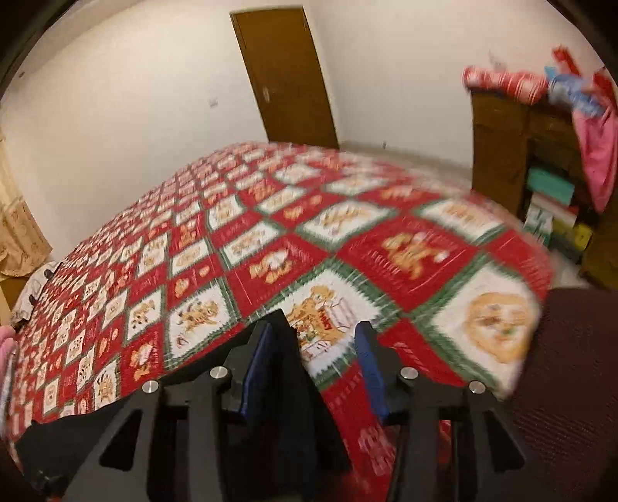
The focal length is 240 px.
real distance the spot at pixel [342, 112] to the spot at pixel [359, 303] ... 294 cm
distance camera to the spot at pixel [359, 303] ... 16 cm
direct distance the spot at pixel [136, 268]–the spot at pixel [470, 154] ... 208 cm
